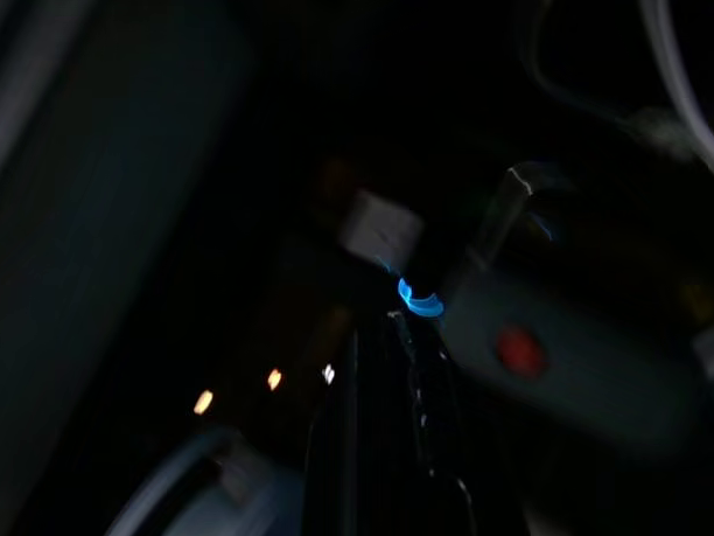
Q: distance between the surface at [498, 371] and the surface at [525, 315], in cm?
Roughly 5.9cm in a straight line.
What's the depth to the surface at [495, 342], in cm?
That's 45.3cm.
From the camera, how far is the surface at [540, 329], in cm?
About 45.0cm from the camera.
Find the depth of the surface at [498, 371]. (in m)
0.455m or so.
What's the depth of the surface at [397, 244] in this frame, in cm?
Around 62.8cm.
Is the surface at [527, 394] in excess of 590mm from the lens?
No
